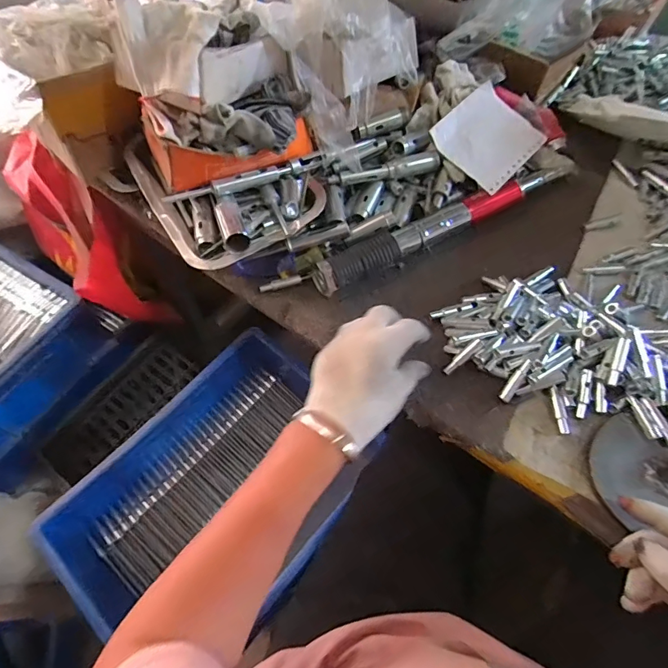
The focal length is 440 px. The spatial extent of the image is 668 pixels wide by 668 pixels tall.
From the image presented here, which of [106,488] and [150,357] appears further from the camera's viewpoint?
[150,357]

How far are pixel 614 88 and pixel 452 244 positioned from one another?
1.435 feet

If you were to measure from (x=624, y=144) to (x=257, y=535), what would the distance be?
29.41 inches

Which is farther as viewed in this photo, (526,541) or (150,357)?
(150,357)

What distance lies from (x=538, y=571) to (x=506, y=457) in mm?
286

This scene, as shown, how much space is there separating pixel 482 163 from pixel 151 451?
64.1cm

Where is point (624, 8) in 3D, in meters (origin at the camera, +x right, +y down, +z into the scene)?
(0.538, -0.601, 0.817)

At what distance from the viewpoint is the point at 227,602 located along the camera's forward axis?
0.331 metres

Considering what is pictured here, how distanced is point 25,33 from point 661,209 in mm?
848

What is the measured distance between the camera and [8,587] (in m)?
0.916

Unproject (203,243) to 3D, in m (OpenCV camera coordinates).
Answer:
(-0.153, -0.106, 0.516)

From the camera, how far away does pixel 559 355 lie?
46.7cm

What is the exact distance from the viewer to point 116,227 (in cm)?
91.4

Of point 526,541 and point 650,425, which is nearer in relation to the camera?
point 650,425

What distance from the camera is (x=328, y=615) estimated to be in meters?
0.515

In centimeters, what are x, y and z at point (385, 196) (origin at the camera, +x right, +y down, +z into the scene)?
(6.9, -18.4, 59.2)

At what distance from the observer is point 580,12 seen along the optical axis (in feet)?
2.261

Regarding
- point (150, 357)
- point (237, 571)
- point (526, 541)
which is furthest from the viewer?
point (150, 357)

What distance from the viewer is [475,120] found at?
60.8 cm

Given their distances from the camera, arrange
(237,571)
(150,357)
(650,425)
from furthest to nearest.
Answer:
(150,357) → (650,425) → (237,571)

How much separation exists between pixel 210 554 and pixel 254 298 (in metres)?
0.292

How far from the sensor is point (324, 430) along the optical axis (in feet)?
1.189

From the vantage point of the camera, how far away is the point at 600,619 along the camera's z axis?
1.850ft
